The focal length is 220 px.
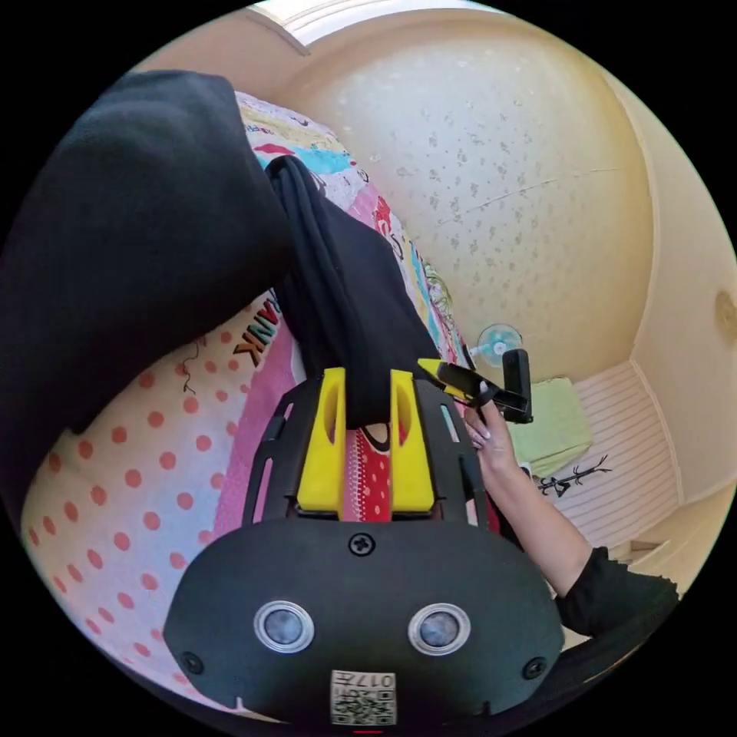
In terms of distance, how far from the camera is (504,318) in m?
1.63

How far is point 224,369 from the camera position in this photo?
0.12m

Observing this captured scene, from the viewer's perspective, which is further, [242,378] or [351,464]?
[351,464]

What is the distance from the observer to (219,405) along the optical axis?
10.8cm

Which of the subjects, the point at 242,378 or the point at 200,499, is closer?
the point at 200,499

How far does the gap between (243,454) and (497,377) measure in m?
2.45

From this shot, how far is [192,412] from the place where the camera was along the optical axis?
0.302 ft

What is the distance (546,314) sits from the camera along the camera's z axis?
1.52 m

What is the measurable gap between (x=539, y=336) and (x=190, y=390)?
2373mm

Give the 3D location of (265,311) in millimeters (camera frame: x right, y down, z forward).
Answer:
(-89, -52, 161)

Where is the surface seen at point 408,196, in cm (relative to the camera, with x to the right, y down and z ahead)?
(21.4, -109.1, 104.6)

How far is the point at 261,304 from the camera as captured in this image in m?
0.16

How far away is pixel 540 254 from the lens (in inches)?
45.87

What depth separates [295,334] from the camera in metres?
0.18

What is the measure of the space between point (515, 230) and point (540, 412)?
1.92 meters

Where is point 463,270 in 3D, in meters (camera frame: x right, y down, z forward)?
(0.652, -0.751, 1.380)

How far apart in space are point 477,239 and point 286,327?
155.2 centimetres

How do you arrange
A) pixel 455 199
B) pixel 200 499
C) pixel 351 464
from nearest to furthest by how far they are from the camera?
1. pixel 200 499
2. pixel 351 464
3. pixel 455 199

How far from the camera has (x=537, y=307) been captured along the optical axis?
148.8cm

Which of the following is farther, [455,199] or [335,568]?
[455,199]

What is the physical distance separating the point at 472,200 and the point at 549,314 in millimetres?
1206

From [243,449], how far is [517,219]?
5.796ft

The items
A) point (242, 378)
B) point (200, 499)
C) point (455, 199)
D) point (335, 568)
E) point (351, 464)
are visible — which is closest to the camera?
point (335, 568)
